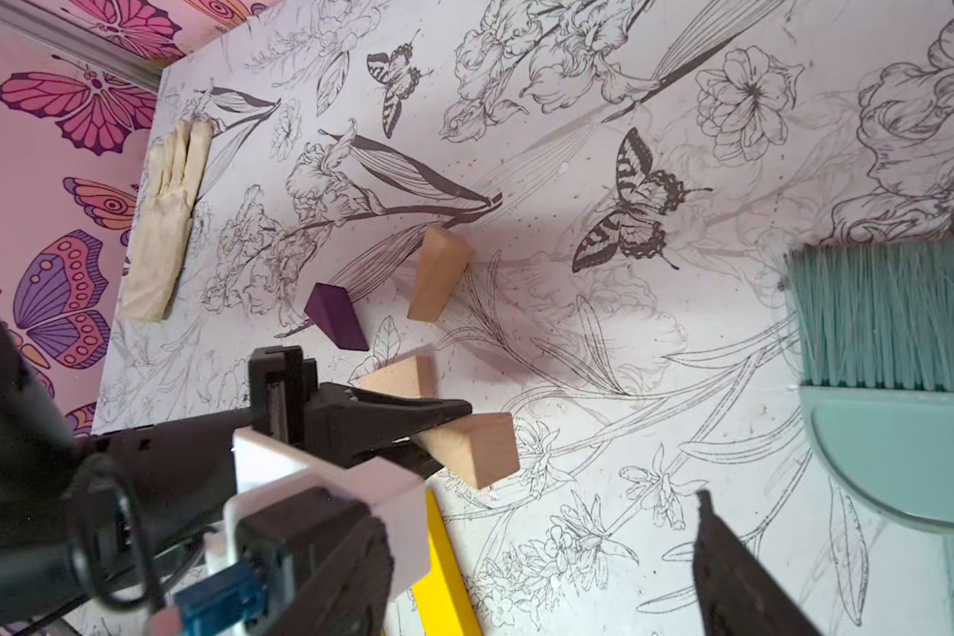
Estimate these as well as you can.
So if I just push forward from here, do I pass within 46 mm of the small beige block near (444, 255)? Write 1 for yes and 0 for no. 0
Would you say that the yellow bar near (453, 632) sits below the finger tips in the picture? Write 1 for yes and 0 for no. 1.
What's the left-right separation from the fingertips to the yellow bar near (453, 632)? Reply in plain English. The left/right displacement of the yellow bar near (453, 632) relative to the tool tip is 5.2 cm left.
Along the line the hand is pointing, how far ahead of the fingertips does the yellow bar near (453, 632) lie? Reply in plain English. Counting only the direction the gripper points, the yellow bar near (453, 632) is ahead of the jaw tips by 10.2 cm.
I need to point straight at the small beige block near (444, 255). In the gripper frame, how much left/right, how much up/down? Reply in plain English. The sideways and vertical offset from the gripper's axis to the small beige block near (444, 255) is 6.7 cm left and 4.5 cm down.
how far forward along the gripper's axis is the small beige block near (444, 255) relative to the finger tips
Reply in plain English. The remaining forward travel before the fingers are even with the small beige block near (444, 255) is 23.4 cm.
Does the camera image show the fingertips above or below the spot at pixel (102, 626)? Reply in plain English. In the camera image, the fingertips are above the spot at pixel (102, 626).
